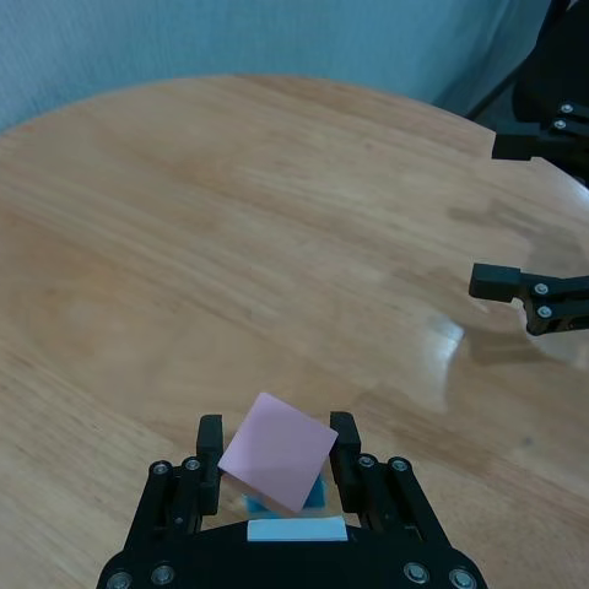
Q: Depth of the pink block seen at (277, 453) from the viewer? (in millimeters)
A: Its depth is about 157 millimeters.
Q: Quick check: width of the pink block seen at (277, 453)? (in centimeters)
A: roughly 2.9 centimeters
